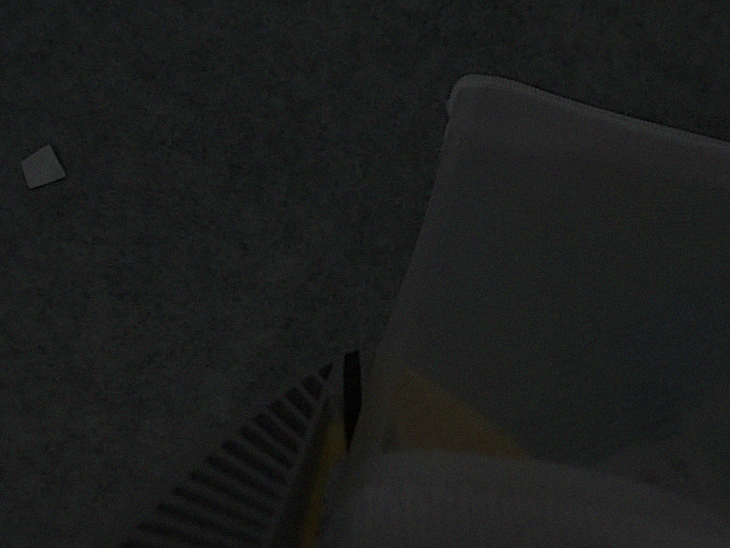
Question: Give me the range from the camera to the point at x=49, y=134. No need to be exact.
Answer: Maybe 23 centimeters.

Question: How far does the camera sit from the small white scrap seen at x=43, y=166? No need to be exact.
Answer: I'd say 23 centimeters.

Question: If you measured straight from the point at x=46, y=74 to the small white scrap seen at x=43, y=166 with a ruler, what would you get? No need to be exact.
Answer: I get 3 centimeters.

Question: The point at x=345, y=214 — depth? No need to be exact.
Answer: 24 centimeters or so.

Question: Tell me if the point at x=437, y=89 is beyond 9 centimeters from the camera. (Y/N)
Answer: Y.

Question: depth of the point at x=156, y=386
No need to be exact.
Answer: It's about 25 centimeters away.

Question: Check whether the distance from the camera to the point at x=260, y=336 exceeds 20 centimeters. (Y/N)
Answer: Y.

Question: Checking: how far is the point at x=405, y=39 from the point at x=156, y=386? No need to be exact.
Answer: Approximately 16 centimeters.

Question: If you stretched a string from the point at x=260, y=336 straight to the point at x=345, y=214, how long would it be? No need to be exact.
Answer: Roughly 6 centimeters in a straight line.

